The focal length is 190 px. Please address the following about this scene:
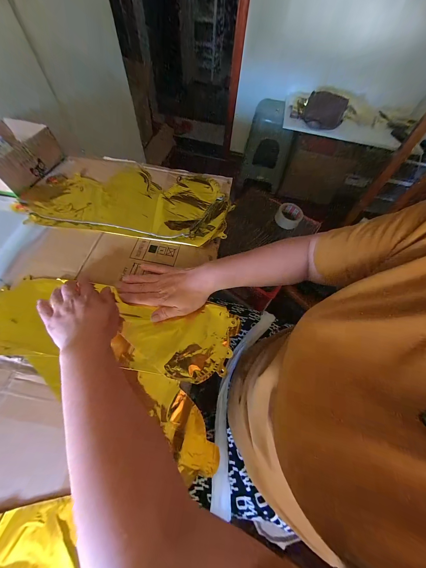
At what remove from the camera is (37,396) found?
265mm

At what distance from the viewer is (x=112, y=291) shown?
338 mm

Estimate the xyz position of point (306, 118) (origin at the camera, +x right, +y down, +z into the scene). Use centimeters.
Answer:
(74.2, -131.4, 152.2)

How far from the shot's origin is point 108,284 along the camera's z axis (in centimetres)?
34.6

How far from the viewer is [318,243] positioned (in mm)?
310

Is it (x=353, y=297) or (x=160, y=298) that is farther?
(x=160, y=298)

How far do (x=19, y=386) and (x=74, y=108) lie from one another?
86.6 centimetres

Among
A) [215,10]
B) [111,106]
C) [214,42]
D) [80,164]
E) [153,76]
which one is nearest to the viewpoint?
[215,10]

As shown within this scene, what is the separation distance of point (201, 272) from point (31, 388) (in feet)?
0.955

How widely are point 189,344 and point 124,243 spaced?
0.248 metres

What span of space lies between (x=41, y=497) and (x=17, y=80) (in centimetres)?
101.3

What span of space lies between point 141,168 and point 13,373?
1.694ft

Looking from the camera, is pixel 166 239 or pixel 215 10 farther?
pixel 166 239

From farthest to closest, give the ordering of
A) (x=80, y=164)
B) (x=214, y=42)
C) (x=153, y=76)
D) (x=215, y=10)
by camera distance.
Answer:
(x=80, y=164) > (x=153, y=76) > (x=214, y=42) > (x=215, y=10)

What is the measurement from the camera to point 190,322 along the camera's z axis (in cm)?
33.5

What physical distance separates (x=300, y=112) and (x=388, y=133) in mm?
803

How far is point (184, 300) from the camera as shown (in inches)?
12.24

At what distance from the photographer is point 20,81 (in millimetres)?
581

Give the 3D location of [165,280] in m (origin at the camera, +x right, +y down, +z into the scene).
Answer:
(-0.084, -0.005, 0.337)

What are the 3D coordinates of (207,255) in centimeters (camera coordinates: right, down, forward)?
(-1.2, -6.0, 40.0)

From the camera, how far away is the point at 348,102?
1546 mm

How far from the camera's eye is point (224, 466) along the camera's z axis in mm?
408

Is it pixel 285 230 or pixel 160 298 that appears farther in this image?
pixel 285 230
